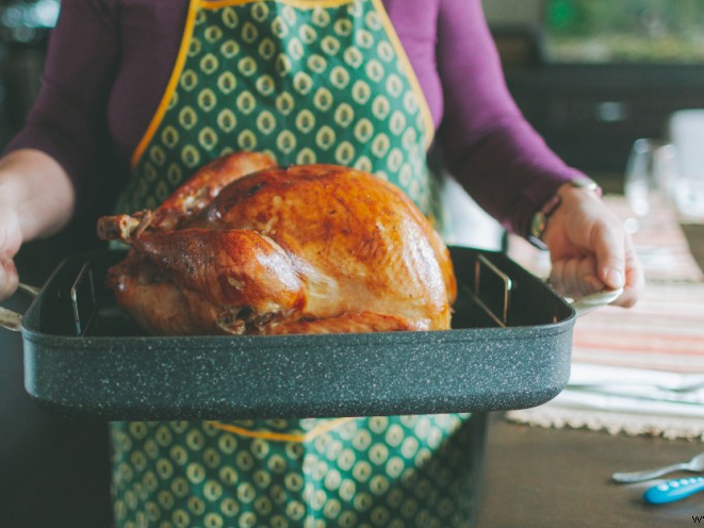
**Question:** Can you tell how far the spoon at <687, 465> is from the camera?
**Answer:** 102.8 cm

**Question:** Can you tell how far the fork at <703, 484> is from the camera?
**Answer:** 98.4 cm

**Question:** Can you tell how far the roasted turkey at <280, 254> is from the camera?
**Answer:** 93.3 cm

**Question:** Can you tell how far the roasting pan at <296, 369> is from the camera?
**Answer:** 81.0 cm

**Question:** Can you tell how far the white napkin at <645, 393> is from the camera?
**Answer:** 116.4 cm

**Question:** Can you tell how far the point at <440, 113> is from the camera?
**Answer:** 125.3 cm

